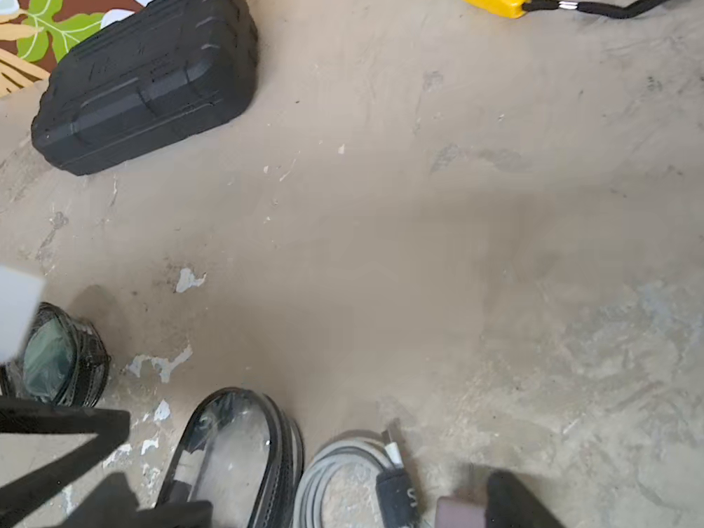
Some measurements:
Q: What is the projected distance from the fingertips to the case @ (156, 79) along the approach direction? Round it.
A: 37 centimetres in the pointing direction.
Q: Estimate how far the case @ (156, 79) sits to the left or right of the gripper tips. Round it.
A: Approximately 14 centimetres left.
